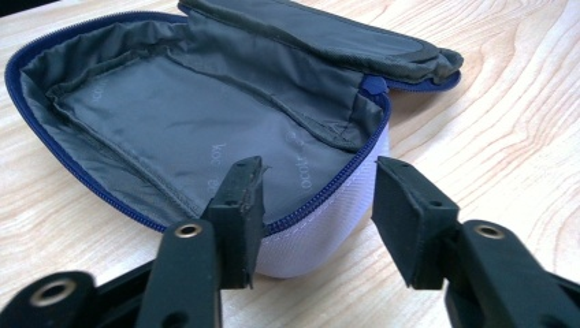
- the surface at (501, 64) distance to camera: 22.4 cm
- sensor-to-surface at (8, 213) distance: 16.6 cm
- the surface at (160, 99)/the surface at (331, 316) closer to camera: The surface at (331, 316)
